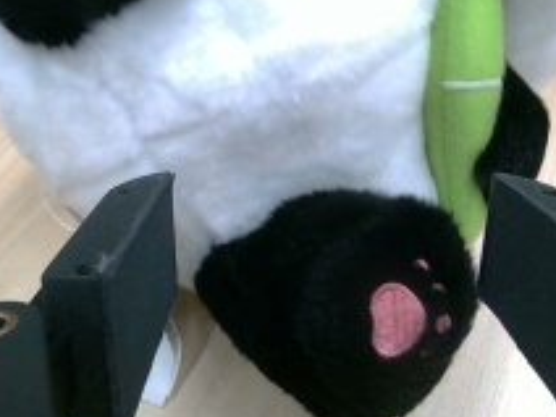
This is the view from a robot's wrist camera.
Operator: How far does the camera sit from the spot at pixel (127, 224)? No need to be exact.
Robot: approximately 81 mm
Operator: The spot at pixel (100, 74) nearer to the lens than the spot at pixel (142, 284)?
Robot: nope
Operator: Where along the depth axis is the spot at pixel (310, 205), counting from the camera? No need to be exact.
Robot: approximately 117 mm
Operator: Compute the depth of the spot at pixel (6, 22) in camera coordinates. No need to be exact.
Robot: approximately 114 mm
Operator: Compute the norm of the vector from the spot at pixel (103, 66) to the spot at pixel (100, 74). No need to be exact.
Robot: approximately 2 mm
